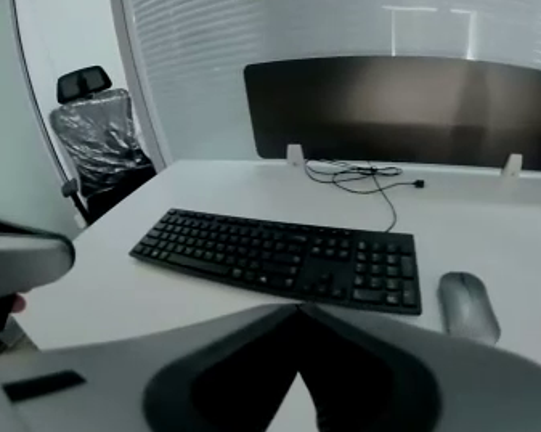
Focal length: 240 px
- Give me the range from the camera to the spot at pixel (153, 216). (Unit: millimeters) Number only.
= 507
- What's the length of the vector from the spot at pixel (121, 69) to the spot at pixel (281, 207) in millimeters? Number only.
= 2081
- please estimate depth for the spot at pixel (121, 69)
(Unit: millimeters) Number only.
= 1633
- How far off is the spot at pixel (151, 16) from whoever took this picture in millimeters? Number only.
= 527
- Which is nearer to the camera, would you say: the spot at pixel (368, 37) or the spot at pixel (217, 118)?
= spot at pixel (368, 37)
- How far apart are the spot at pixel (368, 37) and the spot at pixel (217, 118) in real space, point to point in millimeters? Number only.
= 441
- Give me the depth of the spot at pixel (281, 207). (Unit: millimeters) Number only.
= 462
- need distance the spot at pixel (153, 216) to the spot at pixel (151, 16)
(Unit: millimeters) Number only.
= 567
